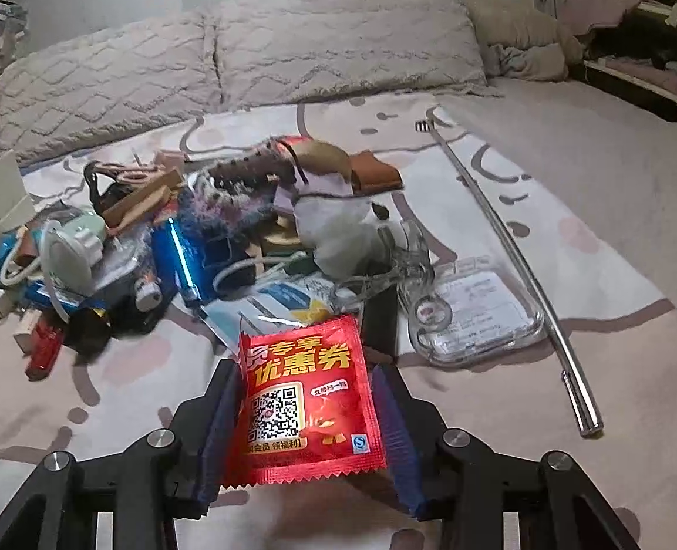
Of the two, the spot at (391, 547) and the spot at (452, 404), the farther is the spot at (452, 404).
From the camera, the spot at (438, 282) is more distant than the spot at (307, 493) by 98 millimeters.
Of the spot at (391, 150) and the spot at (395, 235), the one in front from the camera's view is the spot at (395, 235).
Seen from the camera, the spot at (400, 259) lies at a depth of 220 millimeters.
